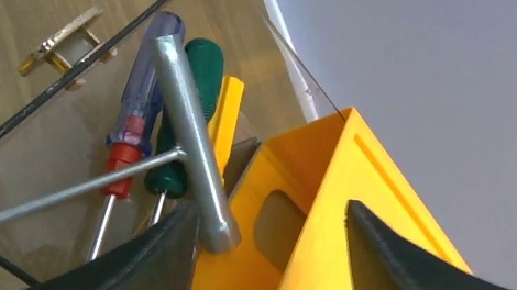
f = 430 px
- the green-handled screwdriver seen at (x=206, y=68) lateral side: Left
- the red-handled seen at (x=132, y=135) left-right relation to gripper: Left
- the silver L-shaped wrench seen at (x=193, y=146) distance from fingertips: 65 millimetres
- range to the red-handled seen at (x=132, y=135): 195 millimetres
